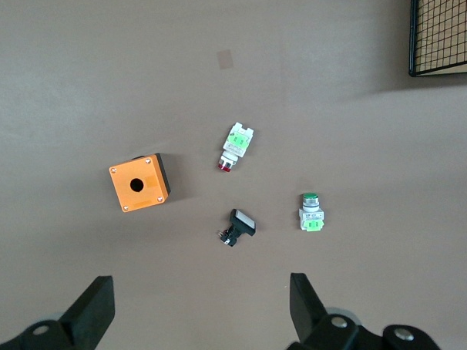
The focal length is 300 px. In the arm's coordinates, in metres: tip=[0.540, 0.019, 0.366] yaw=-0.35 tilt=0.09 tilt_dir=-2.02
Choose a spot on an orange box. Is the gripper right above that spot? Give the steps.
Orange box: pixel (140, 182)
Where the gripper would land: (218, 167)
Error right in the picture: about -0.126 m
Error up in the picture: about -0.015 m
Picture right, in the arm's axes = (cos(yaw), sin(yaw)) = (cos(-0.35), sin(-0.35)) = (0.939, -0.343)
Picture up, in the arm's axes = (-sin(yaw), cos(yaw)) = (0.343, 0.939)
Move = error right * picture right + error up * picture up = -0.126 * (0.939, -0.343) + (-0.015) * (0.343, 0.939) = (-0.123, 0.029) m
Target = tip + move = (0.540, 0.019) + (-0.123, 0.029) = (0.417, 0.048) m
Distance to move = sqrt((-0.123)^2 + 0.029^2) = 0.126 m
Lined up (within 0.02 m)? 0.126 >= 0.02, so no
